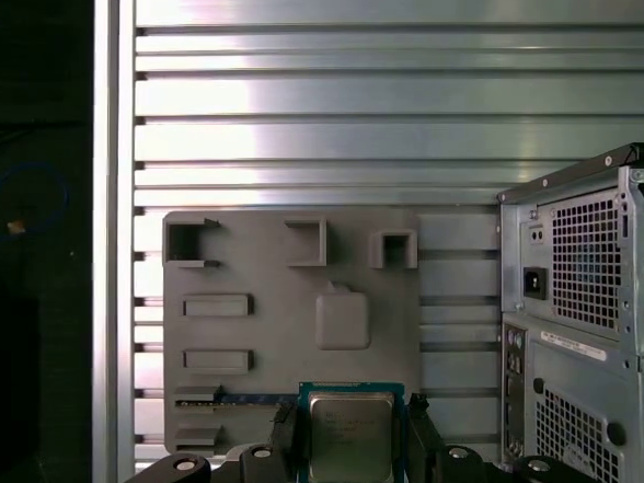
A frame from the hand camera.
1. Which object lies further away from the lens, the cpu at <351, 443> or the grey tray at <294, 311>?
grey tray
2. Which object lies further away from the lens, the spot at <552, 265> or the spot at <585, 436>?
spot at <552, 265>
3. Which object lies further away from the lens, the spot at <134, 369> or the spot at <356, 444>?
spot at <134, 369>
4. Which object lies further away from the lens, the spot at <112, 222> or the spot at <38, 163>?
spot at <38, 163>
